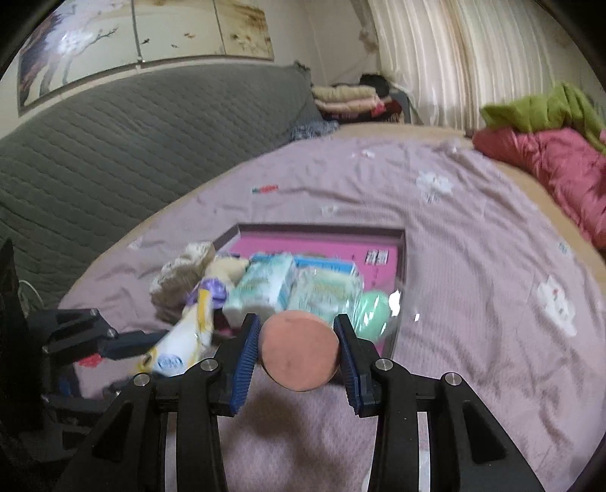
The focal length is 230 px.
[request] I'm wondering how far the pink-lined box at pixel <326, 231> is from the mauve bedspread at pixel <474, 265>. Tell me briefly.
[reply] Roughly 23.1 centimeters in a straight line.
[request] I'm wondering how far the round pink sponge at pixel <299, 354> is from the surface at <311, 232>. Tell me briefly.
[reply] Roughly 29.3 centimeters in a straight line.
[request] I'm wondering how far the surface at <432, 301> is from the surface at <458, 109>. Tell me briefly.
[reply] Roughly 270.0 centimeters in a straight line.
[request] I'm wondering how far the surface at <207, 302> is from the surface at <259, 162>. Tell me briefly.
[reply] Roughly 77.7 centimeters in a straight line.
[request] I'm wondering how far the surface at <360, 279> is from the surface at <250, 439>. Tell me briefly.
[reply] Roughly 17.0 centimeters in a straight line.
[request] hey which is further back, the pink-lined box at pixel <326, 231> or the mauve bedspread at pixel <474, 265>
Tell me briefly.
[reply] The pink-lined box, by depth.
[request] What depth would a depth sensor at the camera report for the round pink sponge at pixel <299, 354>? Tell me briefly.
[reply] Somewhere near 10.0 centimeters.
